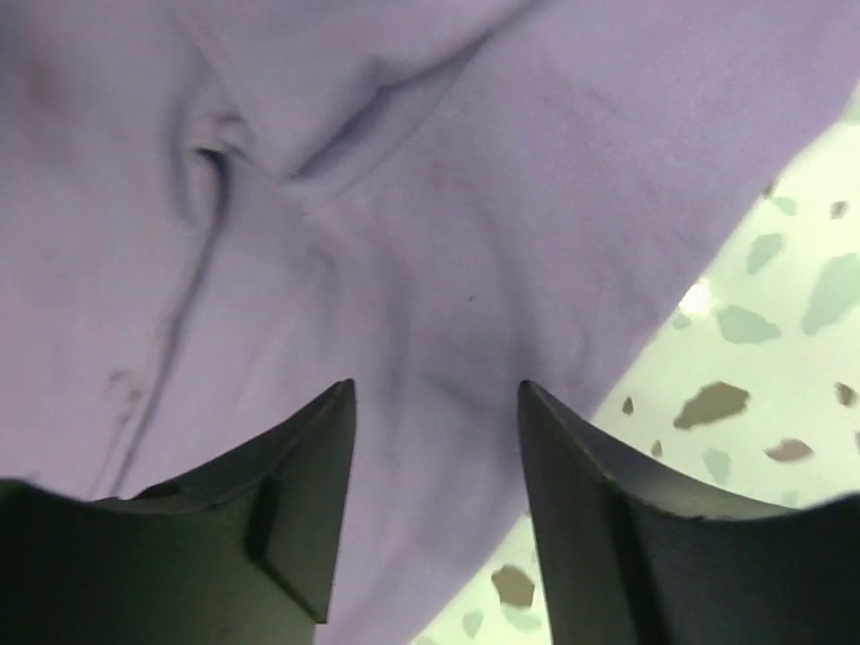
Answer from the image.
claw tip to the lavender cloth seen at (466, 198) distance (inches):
2.5
